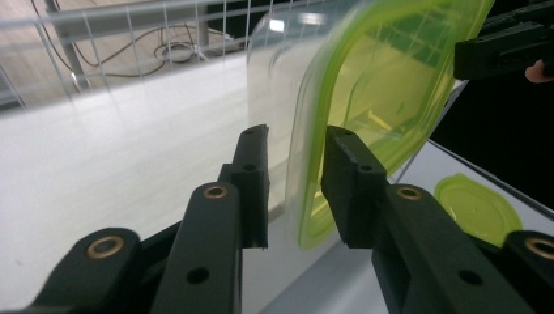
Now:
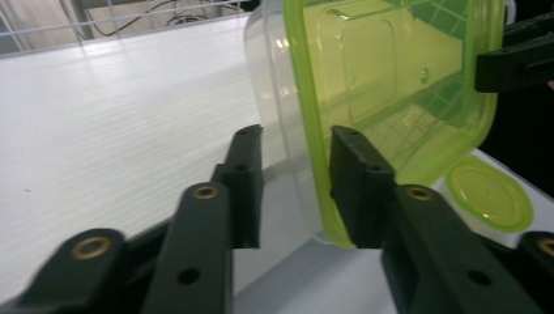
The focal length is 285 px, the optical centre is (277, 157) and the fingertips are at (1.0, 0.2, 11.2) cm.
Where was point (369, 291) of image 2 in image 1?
out of view
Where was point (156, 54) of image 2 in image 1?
[145, 103]
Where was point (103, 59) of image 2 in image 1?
[93, 113]
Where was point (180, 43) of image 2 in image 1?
[169, 91]
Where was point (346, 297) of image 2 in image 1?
out of view
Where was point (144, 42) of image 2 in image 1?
[133, 93]
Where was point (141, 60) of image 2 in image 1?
[131, 111]
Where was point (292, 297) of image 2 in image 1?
out of view
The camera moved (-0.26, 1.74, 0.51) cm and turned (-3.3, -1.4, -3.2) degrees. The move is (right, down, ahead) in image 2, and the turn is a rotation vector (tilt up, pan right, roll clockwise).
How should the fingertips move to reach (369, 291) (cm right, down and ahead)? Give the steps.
Same point in image 1: out of view, so can't triangulate
Estimated depth ≈ 31.2 cm
Right of the camera ≈ 10.2 cm
Down from the camera ≈ 14.8 cm
Offset = (right, down, depth) − fingertips = (10.2, 14.8, 31.2) − (1.0, 0.2, 11.2) = (9.2, 14.6, 20.0) cm
Between the fingers? no
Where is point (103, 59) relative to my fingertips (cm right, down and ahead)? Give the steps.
Same point in image 1: (93, 113)
Lens distortion: small
Corrected for the turn = (93, 113) rotated by (3.3, 1.4, 3.2) degrees = (104, 87)
Parallax in y = 87 − 59 = 28 px
Pixels from centre = 87 − 157 = -70 px
Depth = (focal length × move down − pixels from centre × move ahead) ÷ parallax = (285 × 1.74 − (-70) × 0.51) ÷ 28 = (495.9 − (-35.7)) ÷ 28 = 531.6 ÷ 28 = 19.0 cm
Right of the camera = (x − centre x) × depth ÷ focal length = (103 − 277) × 19.0 ÷ 285 = -11.6 cm
Down from the camera = (y − centre y) × depth ÷ focal length = (59 − 157) × 19.0 ÷ 285 = -6.5 cm
Offset = (right, down, depth) − fingertips = (-11.6, -6.5, 19.0) − (1.0, 0.2, 11.2) = (-12.6, -6.7, 7.8) cm
Between the fingers? no
